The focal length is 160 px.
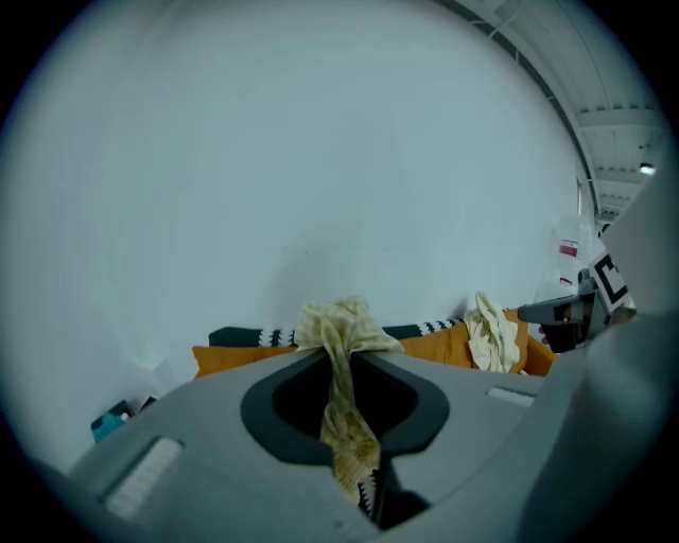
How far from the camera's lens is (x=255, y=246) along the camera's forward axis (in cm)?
44.9

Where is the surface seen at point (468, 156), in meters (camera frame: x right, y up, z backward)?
(0.511, 0.435, -0.439)

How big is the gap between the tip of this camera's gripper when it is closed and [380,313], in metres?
0.490

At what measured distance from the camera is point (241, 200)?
0.408m

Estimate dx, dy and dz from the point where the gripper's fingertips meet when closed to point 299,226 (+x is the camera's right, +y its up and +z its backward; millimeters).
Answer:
(-115, 175, -342)

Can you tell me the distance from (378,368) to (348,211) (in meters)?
0.441

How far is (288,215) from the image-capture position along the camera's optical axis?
440 millimetres

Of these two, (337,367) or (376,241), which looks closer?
(337,367)

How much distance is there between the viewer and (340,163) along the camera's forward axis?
0.416 metres

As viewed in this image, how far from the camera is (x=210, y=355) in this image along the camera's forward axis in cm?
32.1

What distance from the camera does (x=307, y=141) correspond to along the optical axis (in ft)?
1.267

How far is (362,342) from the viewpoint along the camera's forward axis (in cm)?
9.9

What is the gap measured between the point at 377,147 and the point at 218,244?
1.879 ft

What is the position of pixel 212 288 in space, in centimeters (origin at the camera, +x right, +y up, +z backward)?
(-41.8, -7.1, -46.0)

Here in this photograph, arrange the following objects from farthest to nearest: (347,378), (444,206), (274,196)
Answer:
(444,206)
(274,196)
(347,378)

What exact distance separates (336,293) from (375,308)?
0.502 ft

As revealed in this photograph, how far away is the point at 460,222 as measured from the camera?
0.507 metres

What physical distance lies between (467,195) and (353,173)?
454mm

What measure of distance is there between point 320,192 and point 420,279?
45.3 centimetres

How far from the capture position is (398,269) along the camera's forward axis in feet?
1.727

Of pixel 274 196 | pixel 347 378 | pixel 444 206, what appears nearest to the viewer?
pixel 347 378

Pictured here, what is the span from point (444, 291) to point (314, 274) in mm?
518

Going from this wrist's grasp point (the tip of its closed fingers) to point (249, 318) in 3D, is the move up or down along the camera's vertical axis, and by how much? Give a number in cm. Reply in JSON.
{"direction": "down", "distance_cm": 12.3}

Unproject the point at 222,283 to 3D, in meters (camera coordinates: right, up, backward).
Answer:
(-0.376, -0.051, -0.462)

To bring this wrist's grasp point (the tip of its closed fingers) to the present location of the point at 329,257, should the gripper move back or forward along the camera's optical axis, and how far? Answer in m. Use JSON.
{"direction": "forward", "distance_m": 0.377}

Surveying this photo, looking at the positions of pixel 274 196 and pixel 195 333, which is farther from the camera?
pixel 195 333

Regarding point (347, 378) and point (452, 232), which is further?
point (452, 232)
